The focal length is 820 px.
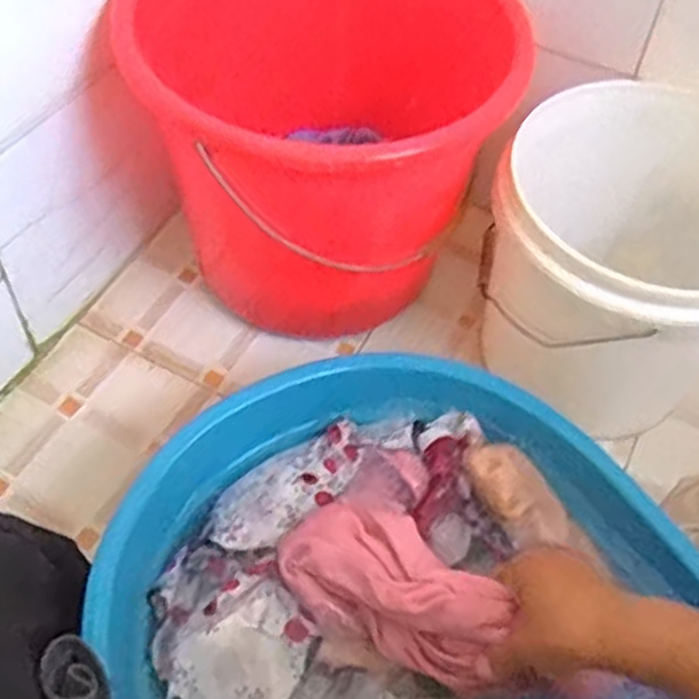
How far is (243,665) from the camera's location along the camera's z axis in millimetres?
568

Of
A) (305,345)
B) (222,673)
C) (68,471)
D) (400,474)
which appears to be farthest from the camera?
(305,345)

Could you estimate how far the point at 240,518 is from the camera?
2.092ft

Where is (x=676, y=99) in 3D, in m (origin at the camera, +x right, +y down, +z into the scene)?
(0.290, -0.222, 0.711)

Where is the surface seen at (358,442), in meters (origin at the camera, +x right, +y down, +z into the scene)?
(0.007, 0.077, 0.677)

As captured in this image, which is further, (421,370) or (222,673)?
(421,370)

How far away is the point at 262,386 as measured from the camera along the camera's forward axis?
66.0 cm

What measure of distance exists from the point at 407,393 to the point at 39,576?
0.310m

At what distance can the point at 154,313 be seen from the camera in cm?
87.3

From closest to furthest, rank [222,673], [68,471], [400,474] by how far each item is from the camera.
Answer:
[222,673] < [400,474] < [68,471]

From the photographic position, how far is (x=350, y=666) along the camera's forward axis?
0.576 metres

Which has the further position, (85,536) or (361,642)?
(85,536)

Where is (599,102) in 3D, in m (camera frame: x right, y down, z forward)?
(0.232, -0.229, 0.746)

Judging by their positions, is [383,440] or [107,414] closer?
[383,440]

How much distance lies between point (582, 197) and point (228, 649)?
51.7cm

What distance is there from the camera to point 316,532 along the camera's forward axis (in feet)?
2.020

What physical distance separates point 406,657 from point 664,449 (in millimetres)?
389

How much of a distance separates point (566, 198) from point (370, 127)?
25.0 centimetres

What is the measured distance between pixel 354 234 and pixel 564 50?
11.86 inches

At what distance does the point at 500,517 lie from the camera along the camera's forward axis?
25.38 inches

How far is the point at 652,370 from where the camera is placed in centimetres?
84.1

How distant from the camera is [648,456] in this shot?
0.812m

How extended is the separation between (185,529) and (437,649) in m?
0.207
